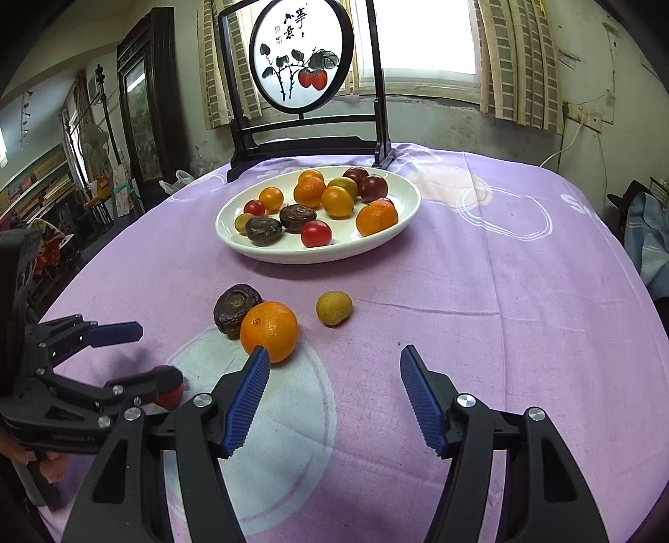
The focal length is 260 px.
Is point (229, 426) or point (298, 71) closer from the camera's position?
point (229, 426)

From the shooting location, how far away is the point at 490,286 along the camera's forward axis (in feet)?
0.677

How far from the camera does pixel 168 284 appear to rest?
26.0 centimetres

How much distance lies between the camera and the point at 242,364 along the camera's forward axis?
17.8 cm

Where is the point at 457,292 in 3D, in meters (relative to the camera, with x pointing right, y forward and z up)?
(0.106, 0.208, -0.007)

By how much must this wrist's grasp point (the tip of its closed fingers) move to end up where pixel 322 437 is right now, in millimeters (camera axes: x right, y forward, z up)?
(-9, 5, -55)

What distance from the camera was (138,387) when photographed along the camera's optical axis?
0.105m

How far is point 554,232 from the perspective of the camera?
0.804ft

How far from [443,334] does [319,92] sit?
18.10 inches

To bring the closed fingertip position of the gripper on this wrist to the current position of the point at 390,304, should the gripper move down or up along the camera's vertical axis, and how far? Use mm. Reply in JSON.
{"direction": "up", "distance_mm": 20}

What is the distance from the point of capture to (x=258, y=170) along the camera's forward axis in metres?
0.549

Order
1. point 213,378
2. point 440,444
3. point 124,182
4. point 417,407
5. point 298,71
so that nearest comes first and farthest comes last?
point 440,444 < point 417,407 < point 213,378 < point 298,71 < point 124,182

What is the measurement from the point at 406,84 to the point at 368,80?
161 mm

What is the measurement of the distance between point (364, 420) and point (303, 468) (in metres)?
0.047

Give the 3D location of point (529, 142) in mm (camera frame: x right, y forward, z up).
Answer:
(776, 696, 570)

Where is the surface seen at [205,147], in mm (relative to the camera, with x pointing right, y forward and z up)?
(-818, 1309, 866)

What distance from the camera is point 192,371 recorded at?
0.175 metres

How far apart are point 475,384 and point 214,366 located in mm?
190

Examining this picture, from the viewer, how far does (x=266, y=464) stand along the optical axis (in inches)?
4.79

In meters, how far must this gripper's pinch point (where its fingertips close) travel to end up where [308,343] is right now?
0.062

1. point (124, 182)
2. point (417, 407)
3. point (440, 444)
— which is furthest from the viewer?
point (124, 182)

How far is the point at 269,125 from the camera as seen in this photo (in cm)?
48.0

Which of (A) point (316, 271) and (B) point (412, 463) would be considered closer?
(B) point (412, 463)

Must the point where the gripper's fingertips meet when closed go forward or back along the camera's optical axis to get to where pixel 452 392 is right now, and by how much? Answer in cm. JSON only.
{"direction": "back", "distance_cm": 4.8}

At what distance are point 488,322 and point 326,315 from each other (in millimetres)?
129

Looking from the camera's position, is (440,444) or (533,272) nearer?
(440,444)

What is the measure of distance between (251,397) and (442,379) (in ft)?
0.245
